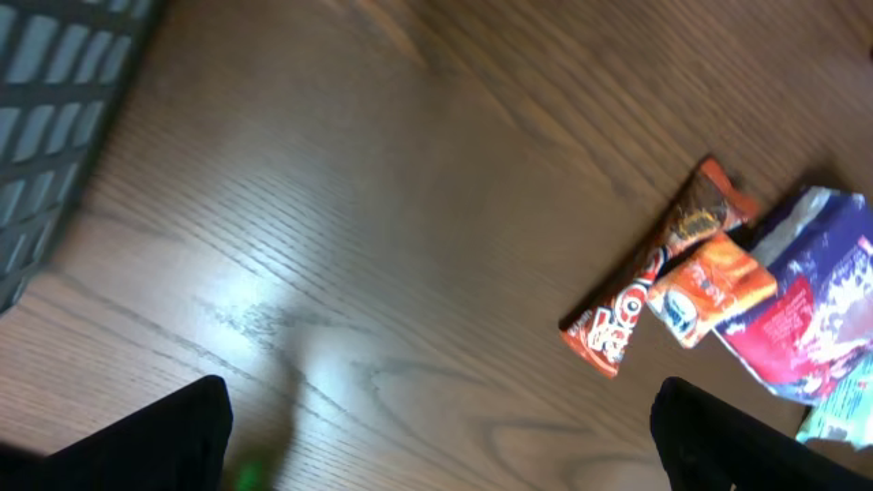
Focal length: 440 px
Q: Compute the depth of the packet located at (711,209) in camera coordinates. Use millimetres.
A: 317
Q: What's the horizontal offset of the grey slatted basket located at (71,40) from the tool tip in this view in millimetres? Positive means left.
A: +145
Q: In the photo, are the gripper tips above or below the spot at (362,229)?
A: below
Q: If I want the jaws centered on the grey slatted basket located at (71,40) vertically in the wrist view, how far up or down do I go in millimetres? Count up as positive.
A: +69
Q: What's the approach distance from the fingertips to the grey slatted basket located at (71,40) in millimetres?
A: 120
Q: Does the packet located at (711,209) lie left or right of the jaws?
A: right
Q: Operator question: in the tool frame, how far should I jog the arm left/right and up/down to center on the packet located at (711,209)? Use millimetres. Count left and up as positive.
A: [-196, -43]
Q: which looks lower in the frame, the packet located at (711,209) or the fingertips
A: the fingertips
